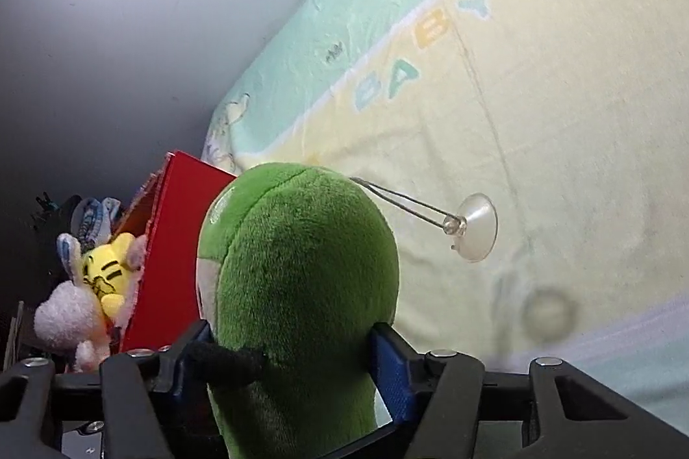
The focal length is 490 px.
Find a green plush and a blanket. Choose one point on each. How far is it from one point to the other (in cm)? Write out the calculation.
Green plush: at (301, 284), depth: about 12.1 cm
Blanket: at (582, 103), depth: about 21.4 cm
Offset across the image: about 16.6 cm
Depth offset = 21.4 - 12.1 = 9.3 cm
Distance = sqrt(offset across the image^2 + depth offset^2) = sqrt(16.6^2 + 9.3^2) = 19.0 cm
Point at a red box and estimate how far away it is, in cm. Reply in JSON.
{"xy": [178, 260], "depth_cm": 34.5}
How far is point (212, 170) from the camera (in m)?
0.399
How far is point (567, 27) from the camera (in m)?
0.236
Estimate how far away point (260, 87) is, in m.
0.682
